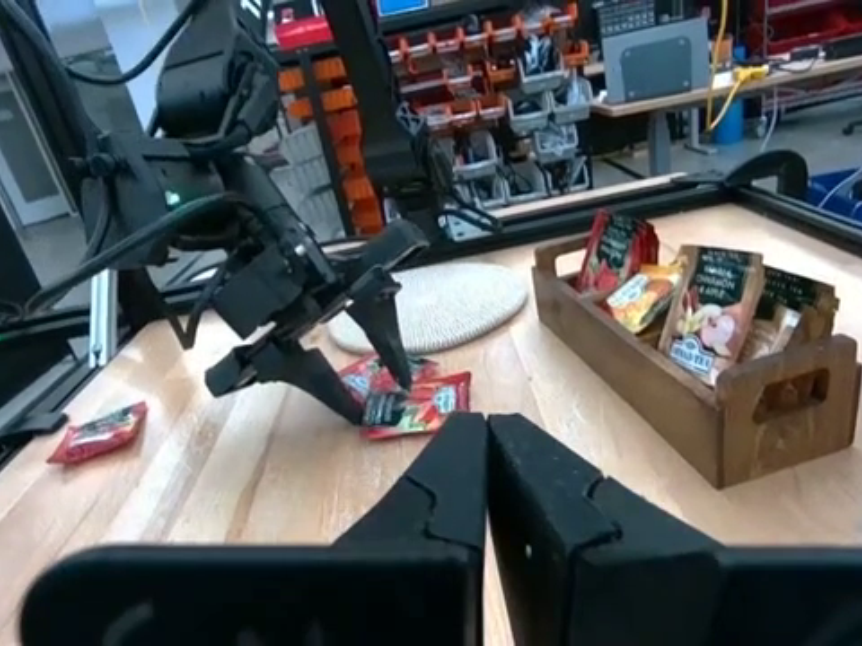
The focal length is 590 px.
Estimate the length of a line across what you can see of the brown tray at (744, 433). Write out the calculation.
Actual size ≈ 24.2 cm
Opposite edges: (538, 317), (852, 438)
Apparent size = √((852 - 538)² + (438 - 317)²) = 337 px
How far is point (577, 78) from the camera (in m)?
2.010
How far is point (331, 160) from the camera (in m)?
2.546
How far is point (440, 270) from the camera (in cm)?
66.5
